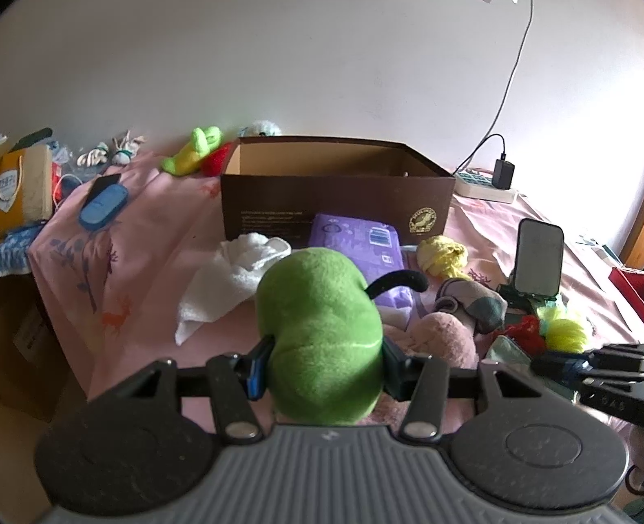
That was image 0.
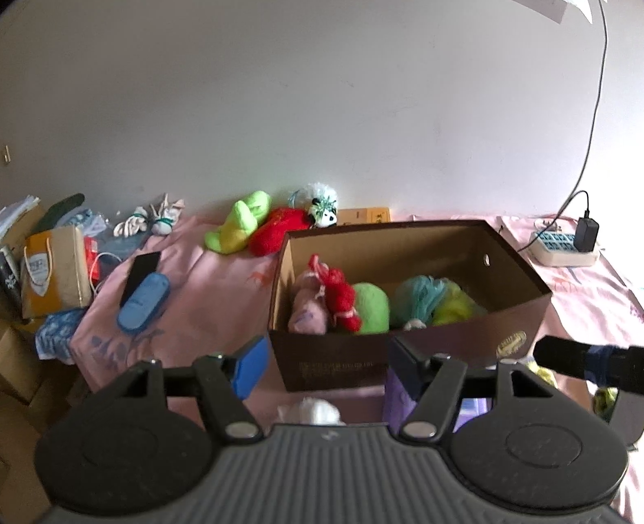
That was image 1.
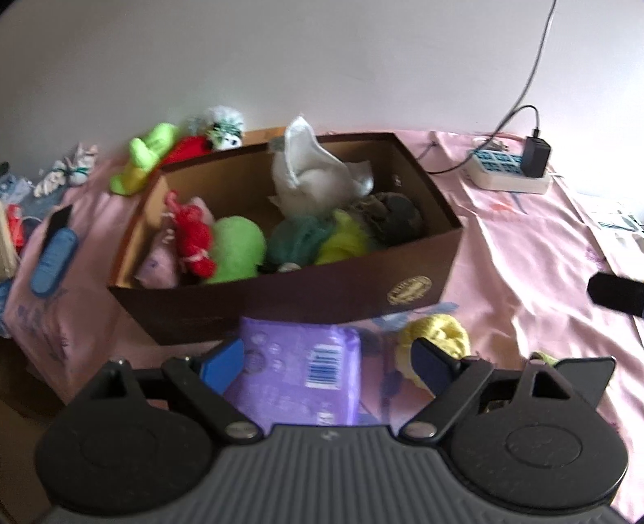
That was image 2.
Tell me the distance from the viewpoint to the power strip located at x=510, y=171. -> Its depth is about 43.6cm.
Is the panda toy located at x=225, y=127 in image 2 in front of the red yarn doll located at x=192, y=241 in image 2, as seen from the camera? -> no
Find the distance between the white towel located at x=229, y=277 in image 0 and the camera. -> The camera is 26.9cm from the white towel located at x=229, y=277 in image 0.
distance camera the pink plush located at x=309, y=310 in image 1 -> Somewhere near 31.7cm.
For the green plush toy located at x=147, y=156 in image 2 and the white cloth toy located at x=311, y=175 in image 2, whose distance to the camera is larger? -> That would be the green plush toy.
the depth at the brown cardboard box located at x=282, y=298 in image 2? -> 23.9cm.
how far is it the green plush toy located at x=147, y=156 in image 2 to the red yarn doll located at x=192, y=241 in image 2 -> It comes to 36.0cm.
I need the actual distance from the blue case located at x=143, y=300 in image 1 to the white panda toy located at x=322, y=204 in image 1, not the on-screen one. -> Estimated: 42.1cm.
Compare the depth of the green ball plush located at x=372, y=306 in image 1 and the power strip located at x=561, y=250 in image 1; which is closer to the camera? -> The nearer one is the green ball plush.
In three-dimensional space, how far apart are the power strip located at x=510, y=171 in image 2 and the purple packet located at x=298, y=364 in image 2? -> Roughly 46.8cm.
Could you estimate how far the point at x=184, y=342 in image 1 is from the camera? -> Looks like 43.0cm.
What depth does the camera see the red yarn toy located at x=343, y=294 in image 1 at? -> Roughly 33.0cm.
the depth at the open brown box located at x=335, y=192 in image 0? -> I'd say 35.8cm.
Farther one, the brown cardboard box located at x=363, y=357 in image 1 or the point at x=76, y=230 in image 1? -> The point at x=76, y=230 in image 1.
